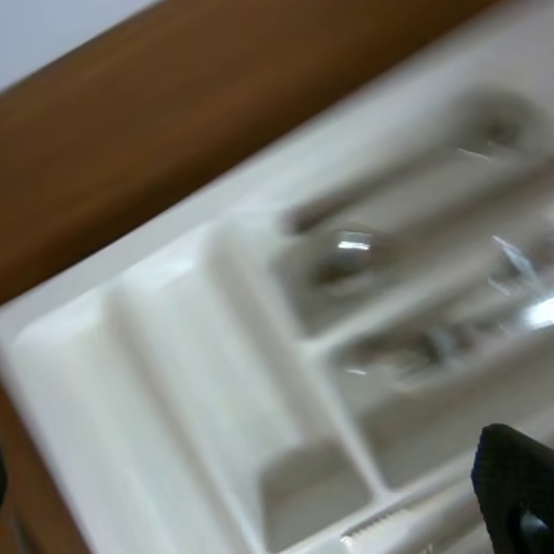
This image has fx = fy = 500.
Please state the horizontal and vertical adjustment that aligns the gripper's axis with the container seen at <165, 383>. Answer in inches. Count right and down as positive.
[-2.2, 6.1]

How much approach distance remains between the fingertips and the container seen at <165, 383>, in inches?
8.6

